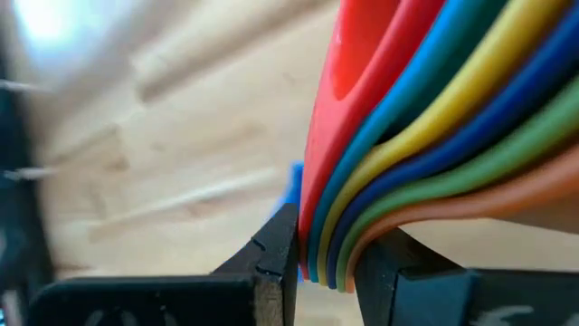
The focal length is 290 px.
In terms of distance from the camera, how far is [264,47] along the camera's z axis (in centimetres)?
19.1

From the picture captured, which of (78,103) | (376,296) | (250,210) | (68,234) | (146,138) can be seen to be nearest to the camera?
(376,296)

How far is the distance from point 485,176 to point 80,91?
35.9 centimetres

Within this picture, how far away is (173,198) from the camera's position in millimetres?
244

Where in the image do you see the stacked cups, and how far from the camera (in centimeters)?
[425,136], 5.6 centimeters

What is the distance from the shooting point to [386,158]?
6.3cm

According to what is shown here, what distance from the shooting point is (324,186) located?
0.254 feet

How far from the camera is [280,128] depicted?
0.192 m

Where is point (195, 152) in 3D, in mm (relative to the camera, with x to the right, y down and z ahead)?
(-77, -9, 228)

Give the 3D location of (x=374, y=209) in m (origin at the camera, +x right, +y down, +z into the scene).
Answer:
(0.019, 0.011, 0.071)

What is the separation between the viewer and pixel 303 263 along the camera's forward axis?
0.092 metres

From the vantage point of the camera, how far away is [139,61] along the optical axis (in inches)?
9.81

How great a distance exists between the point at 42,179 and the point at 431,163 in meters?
0.439

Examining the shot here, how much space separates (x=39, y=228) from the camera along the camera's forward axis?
347 mm

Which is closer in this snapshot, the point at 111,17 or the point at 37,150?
the point at 111,17

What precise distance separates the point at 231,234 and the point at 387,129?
7.09 inches

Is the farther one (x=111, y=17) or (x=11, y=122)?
(x=11, y=122)

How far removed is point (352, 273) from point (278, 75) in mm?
138
